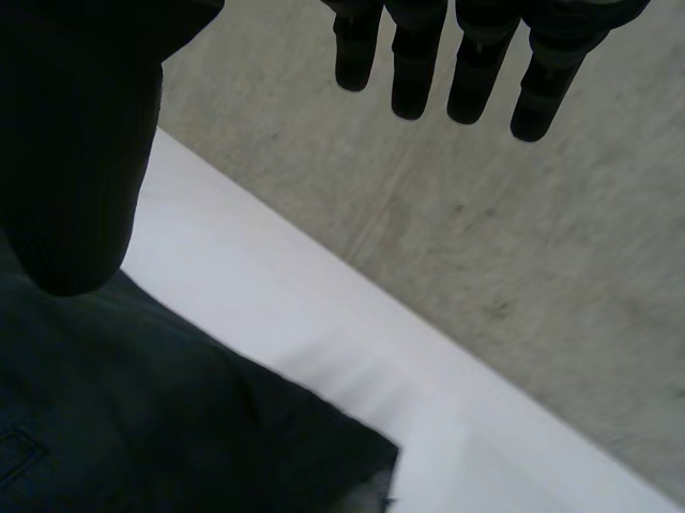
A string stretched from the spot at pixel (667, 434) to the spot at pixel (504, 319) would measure 21 centimetres.
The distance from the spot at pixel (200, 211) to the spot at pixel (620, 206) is 49 centimetres.
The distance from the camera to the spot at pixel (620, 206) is 46 centimetres.
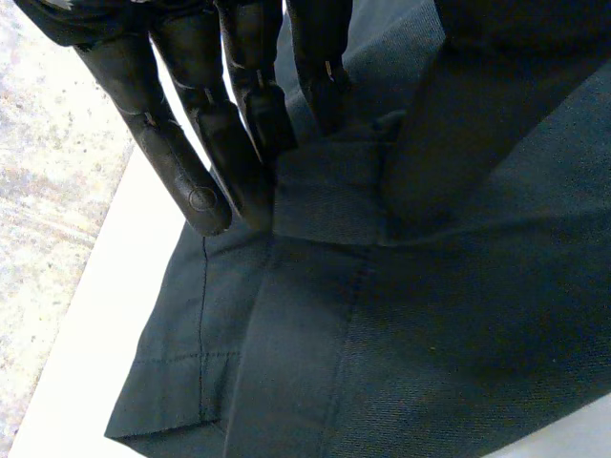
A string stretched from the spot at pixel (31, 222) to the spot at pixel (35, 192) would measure 4 centimetres.
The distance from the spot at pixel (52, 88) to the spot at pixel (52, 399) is 38 centimetres.
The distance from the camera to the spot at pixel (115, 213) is 49 centimetres.
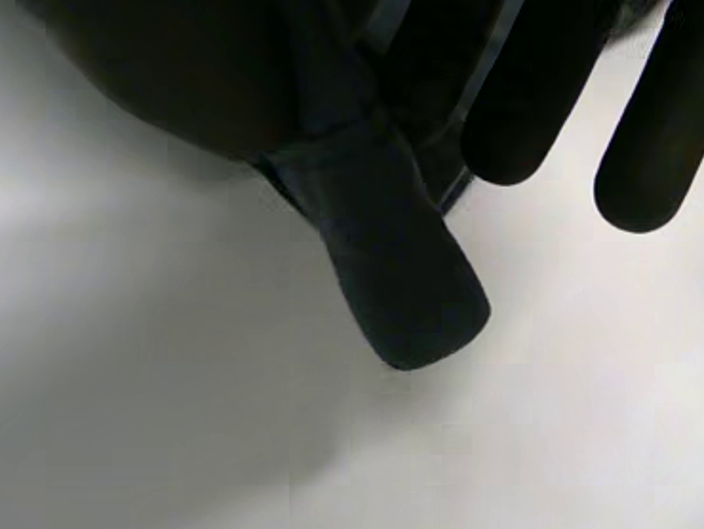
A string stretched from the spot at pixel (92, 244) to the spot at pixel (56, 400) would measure 4 centimetres.
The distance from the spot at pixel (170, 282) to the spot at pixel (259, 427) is 4 centimetres.
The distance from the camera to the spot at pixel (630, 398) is 25 centimetres.
